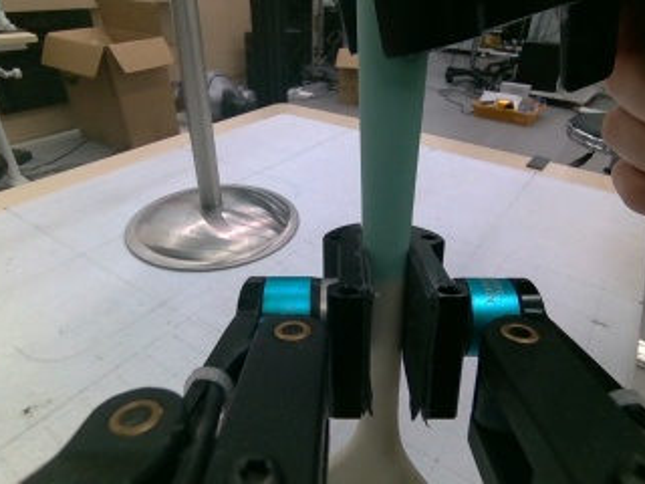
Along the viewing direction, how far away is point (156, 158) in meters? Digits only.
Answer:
0.522
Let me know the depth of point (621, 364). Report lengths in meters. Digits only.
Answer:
0.256
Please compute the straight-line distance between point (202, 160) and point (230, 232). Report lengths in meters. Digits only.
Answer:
0.063
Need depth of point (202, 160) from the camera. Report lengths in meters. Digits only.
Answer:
0.355
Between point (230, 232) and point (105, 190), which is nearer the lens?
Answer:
point (230, 232)
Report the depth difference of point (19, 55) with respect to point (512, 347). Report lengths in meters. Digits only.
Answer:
2.096
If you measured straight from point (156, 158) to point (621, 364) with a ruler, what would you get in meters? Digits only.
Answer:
0.492
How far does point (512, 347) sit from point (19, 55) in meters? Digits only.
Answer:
2.741
